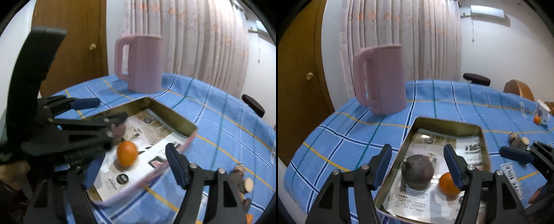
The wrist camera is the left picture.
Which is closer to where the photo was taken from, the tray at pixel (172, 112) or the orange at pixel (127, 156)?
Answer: the orange
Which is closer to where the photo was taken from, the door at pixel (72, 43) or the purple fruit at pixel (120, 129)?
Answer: the purple fruit
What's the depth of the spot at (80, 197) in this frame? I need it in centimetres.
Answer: 4.5 centimetres
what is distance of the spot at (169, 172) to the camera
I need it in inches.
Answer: 5.9 inches
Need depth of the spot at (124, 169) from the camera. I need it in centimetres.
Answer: 15.6 centimetres
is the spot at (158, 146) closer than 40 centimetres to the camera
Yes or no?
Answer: yes
